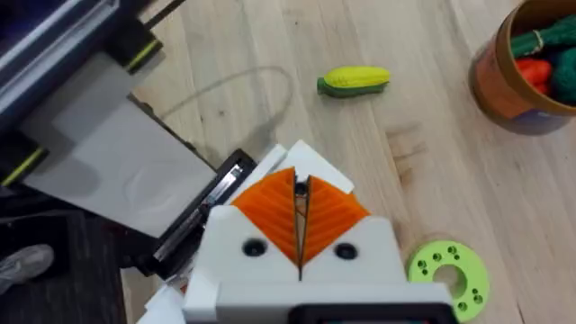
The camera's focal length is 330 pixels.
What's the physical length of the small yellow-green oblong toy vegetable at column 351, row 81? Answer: That's around 3.5 inches.
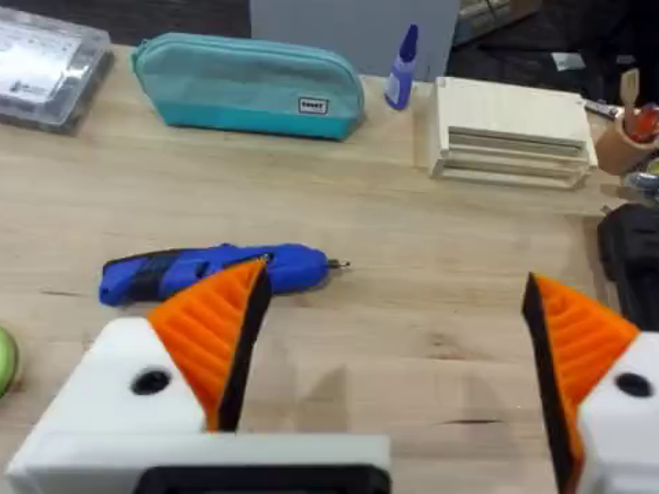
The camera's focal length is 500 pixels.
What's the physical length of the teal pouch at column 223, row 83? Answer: That's around 9.6 inches.
